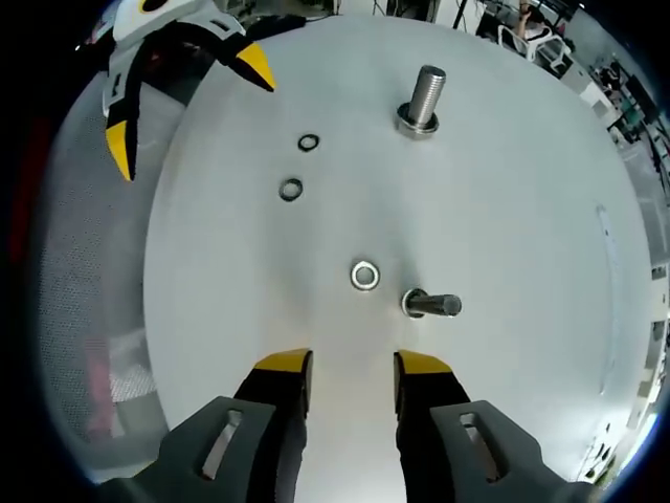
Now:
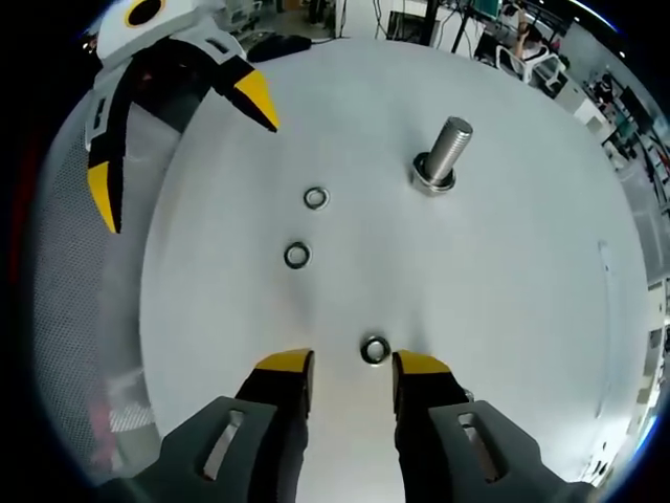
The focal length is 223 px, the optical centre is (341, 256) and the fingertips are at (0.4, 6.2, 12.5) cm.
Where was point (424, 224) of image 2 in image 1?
[409, 163]
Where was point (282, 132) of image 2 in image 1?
[278, 92]
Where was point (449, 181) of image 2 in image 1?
[433, 125]
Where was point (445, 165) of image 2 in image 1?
[426, 108]
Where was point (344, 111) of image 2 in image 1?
[336, 74]
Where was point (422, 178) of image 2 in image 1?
[406, 123]
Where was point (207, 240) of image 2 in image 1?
[211, 187]
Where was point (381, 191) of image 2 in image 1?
[368, 135]
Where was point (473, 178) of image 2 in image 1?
[458, 125]
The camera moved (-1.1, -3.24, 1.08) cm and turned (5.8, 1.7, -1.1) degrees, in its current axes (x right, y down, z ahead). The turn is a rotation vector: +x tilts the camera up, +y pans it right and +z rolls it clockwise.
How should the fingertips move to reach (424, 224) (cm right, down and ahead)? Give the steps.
In image 1: (409, 163)
Lens distortion: too large to triangulate
Depth: about 15.5 cm
Right of the camera: about 6.1 cm
Down from the camera: about -2.3 cm
Offset = (right, down, depth) - fingertips = (6.1, -2.3, 15.5) - (0.4, 6.2, 12.5) = (5.7, -8.5, 3.0) cm
If I closed now, would that point be between the fingertips? no
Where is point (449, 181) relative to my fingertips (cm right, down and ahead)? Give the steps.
In image 1: (433, 125)
Lens distortion: too large to triangulate
Depth: about 14.9 cm
Right of the camera: about 8.2 cm
Down from the camera: about -5.7 cm
Offset = (right, down, depth) - fingertips = (8.2, -5.7, 14.9) - (0.4, 6.2, 12.5) = (7.8, -11.9, 2.4) cm
If I closed now, would that point be between the fingertips? no
